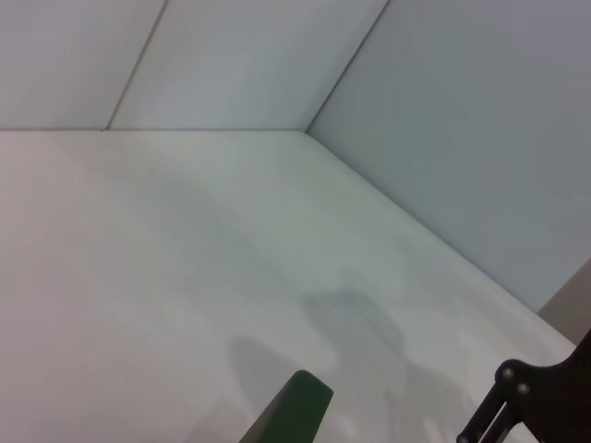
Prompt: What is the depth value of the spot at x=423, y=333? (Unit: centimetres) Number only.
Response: 49.1

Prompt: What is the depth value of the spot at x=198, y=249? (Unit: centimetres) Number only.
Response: 40.0

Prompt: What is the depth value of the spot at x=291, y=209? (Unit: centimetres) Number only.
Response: 54.9

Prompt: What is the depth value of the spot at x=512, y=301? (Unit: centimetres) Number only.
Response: 70.2

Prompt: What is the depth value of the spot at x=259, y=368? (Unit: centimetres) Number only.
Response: 33.2

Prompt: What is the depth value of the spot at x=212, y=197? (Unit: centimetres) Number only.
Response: 47.6

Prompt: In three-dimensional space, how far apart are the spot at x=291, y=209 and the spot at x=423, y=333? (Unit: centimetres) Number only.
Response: 16.9

